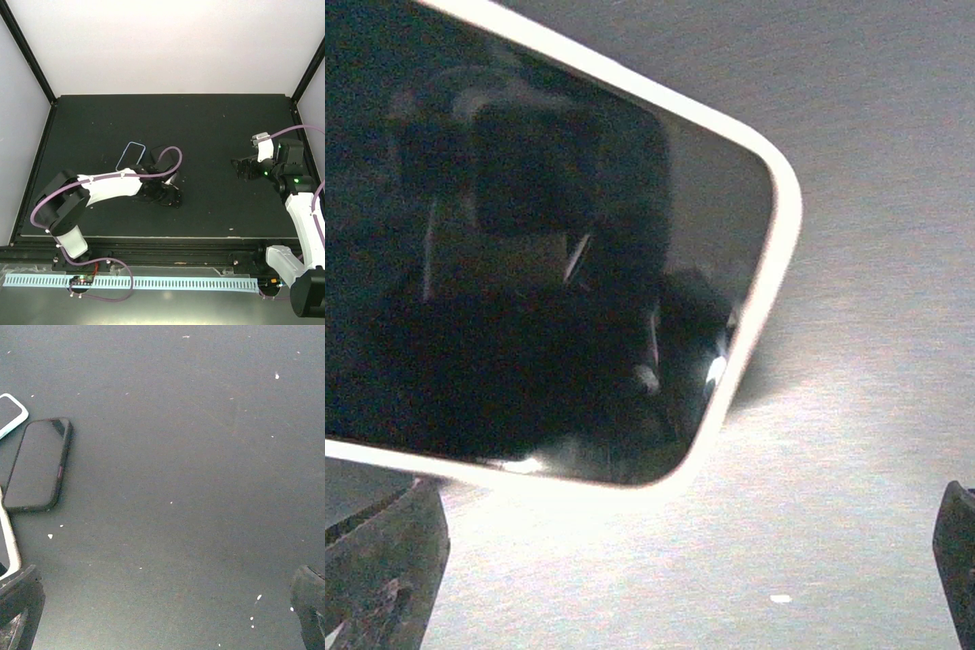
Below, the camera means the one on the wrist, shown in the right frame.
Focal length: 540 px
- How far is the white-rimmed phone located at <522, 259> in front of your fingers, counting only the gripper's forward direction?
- 2.1 centimetres
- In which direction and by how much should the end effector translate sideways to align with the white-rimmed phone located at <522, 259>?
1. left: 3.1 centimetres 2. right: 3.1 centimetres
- 1. left: 3.1 centimetres
